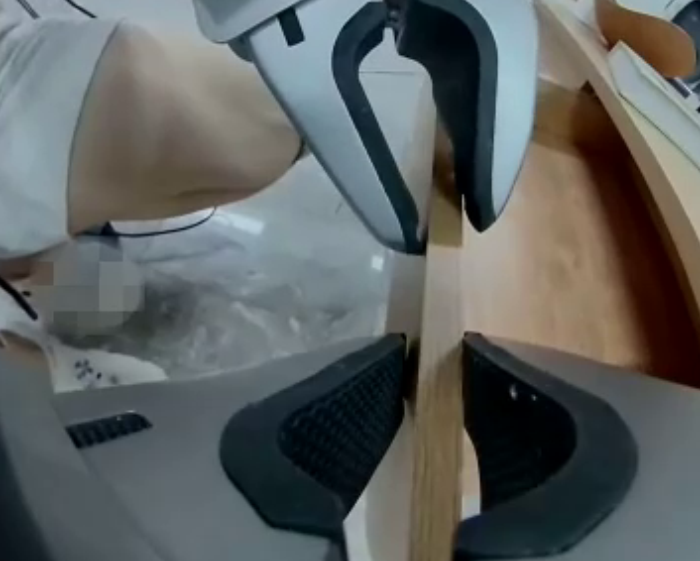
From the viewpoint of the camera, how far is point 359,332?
525mm

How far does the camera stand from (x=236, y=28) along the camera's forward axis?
9.3 cm

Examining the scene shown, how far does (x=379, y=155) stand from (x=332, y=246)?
46.3cm

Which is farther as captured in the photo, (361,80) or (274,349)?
(361,80)

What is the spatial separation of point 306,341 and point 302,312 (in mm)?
49

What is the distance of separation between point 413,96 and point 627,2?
642 millimetres

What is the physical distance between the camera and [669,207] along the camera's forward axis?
0.12m

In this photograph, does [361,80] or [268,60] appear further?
[361,80]

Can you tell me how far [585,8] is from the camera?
11.45 inches

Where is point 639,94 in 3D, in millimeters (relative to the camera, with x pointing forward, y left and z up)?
(143, -245, 148)

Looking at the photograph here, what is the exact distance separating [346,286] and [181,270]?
10.95 inches

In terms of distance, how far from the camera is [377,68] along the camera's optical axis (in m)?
0.80

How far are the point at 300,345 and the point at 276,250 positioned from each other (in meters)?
0.17

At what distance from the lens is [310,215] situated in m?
0.58

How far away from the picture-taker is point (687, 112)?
4.90 inches

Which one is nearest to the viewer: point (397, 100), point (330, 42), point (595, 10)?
point (330, 42)

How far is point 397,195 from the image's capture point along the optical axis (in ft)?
0.37

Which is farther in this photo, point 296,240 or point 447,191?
point 296,240

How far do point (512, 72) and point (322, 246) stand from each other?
0.49 metres

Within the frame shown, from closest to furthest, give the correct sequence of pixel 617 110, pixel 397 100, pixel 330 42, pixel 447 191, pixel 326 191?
pixel 330 42 → pixel 447 191 → pixel 617 110 → pixel 326 191 → pixel 397 100

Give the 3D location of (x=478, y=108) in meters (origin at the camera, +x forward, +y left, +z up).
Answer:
(0.093, -0.048, 0.065)

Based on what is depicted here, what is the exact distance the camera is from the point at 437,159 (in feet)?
0.42

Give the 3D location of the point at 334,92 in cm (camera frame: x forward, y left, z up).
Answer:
(9.8, 0.9, 6.8)
